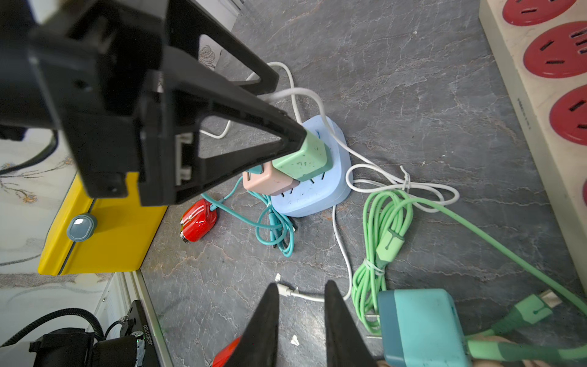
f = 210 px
Q1. How far into the scene is the spot at (342, 42), counting from the camera in cm? Format: JSON
A1. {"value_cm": 29.5}

Q2. Is the gap between the camera and the spot at (68, 174) smaller than 32 centimetres? Format: JSON
A2. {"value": false}

Q3. how far the spot at (68, 174) from the pink adapter at (269, 181)
(Unit: cm) Format: JSON
A3. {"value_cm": 57.2}

Q4. Less than 3.6 centimetres between the lens and the spot at (332, 351)? Format: JSON
A4. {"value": false}

Q5. Which is the more distant of the pink adapter at (269, 181) and the spot at (253, 250)? Format: JSON
A5. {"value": "spot at (253, 250)"}

Q6. What's the straight distance from the spot at (332, 351) over to the spot at (403, 104) in cm? Format: JSON
A6. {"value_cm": 21.6}

Q7. How much distance lies between the spot at (315, 30) and the spot at (342, 42), point to point in cm? Format: JSON
A7. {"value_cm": 7.6}

